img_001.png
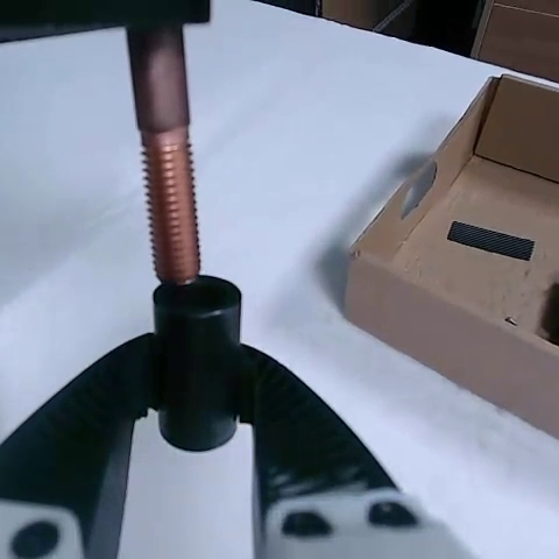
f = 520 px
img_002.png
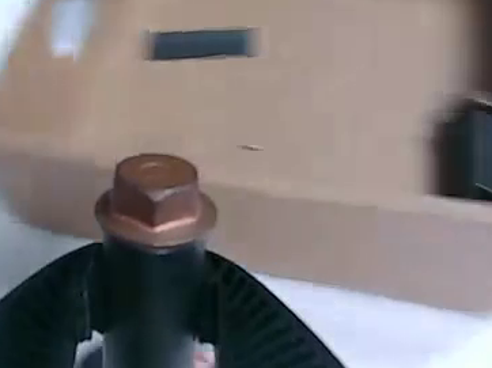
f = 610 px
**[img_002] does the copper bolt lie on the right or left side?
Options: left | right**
left

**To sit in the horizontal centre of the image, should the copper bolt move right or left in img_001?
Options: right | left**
right

